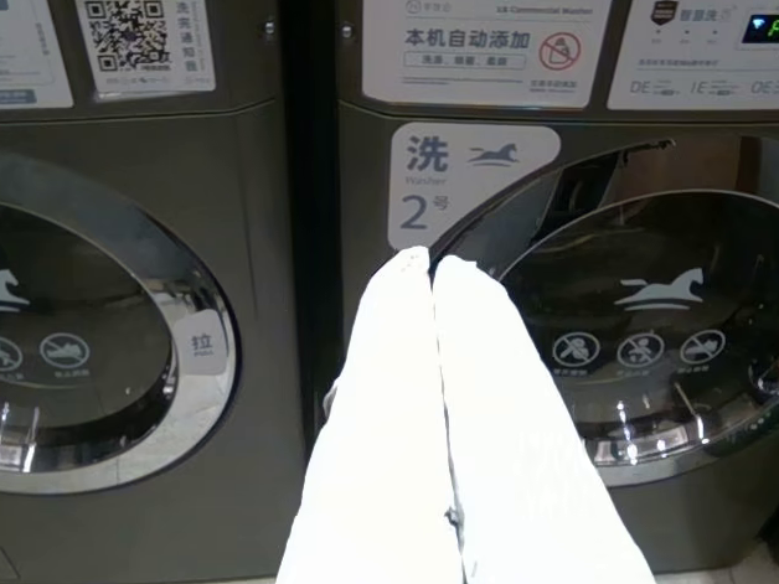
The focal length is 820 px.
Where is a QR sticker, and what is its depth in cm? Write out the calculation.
Pixel: (149, 40)
Endpoints: (86, 47), (210, 37)
Size in the image = √((210 - 86)² + (47 - 37)²) = 124 px
Actual size ≈ 10.0 cm
Depth = focal length · actual size / size in the image = 820 · 10.0 / 124 = 66.1 cm
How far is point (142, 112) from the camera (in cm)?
71.0
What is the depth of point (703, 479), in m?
1.140
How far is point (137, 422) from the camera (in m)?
1.027
